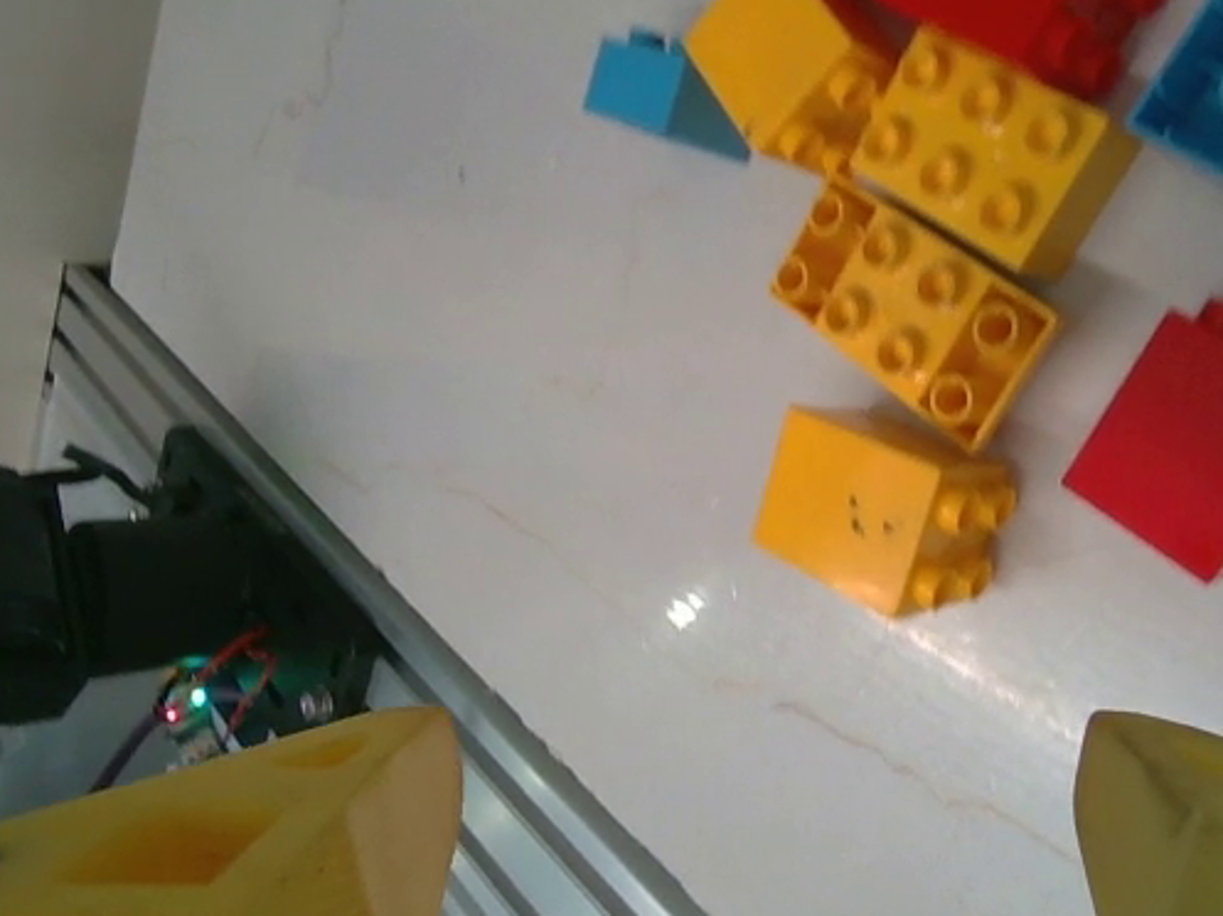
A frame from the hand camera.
**Would you say the yellow brick near x=1015, y=163 is narrower than 10 millimetres? Reply YES or NO.**
NO

**Relative to the yellow brick near x=1015, y=163, which way is the red lego near x=1211, y=424 in the photo: right or left?**
right

**If someone slid the yellow brick near x=1015, y=163 over to the red lego near x=1211, y=424, would it travel up or down in the frame?**
down

